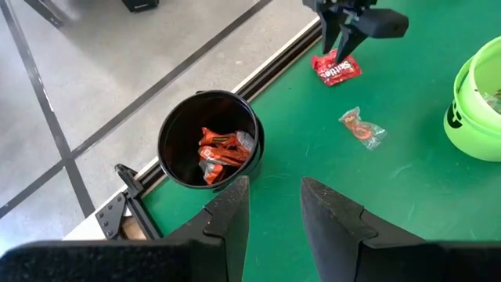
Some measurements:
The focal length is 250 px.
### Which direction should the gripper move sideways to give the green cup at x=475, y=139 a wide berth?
Left

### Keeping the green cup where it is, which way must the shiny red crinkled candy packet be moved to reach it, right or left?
Right

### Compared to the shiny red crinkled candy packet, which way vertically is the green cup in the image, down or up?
Down

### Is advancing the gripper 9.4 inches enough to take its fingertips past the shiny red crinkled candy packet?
No

